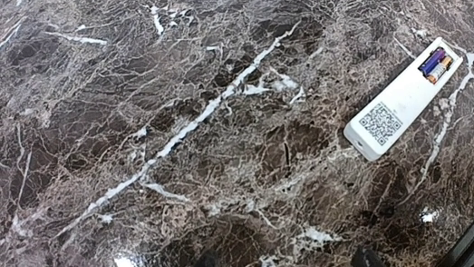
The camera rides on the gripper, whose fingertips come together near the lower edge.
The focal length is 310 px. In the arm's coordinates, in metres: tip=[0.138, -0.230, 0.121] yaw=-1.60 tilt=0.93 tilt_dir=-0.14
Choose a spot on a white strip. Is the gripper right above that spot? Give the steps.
White strip: pixel (214, 104)
Going straight down, the gripper lands at: (262, 258)
Gap right in the image ≈ -0.040 m
Gap up in the image ≈ 0.114 m
Image right, in the arm's axes = (cos(yaw), sin(yaw)) = (cos(-1.60), sin(-1.60)) = (-0.029, -1.000)
Image up, in the arm's axes = (-sin(yaw), cos(yaw)) = (1.000, -0.029)
Move = gap right · image right + gap up · image up = -0.040 · (-0.029, -1.000) + 0.114 · (1.000, -0.029) = (0.115, 0.037) m
Target = tip + move = (0.138, -0.230) + (0.115, 0.037) = (0.253, -0.193) m
Length of the move = √(0.115² + 0.037²) = 0.121 m
Lined up (within 0.02 m)? 0.121 ≥ 0.02, so no
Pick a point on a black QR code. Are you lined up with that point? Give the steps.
Black QR code: pixel (382, 123)
Going straight down, the gripper lands at: (262, 258)
Gap right in the image ≈ 0.086 m
Gap up in the image ≈ 0.094 m
Image right, in the arm's axes = (cos(yaw), sin(yaw)) = (cos(-1.60), sin(-1.60)) = (-0.029, -1.000)
Image up, in the arm's axes = (-sin(yaw), cos(yaw)) = (1.000, -0.029)
Move = gap right · image right + gap up · image up = 0.086 · (-0.029, -1.000) + 0.094 · (1.000, -0.029) = (0.092, -0.089) m
Target = tip + move = (0.138, -0.230) + (0.092, -0.089) = (0.230, -0.319) m
Length of the move = √(0.092² + (-0.089)²) = 0.128 m
Lined up (within 0.02 m)? 0.128 ≥ 0.02, so no
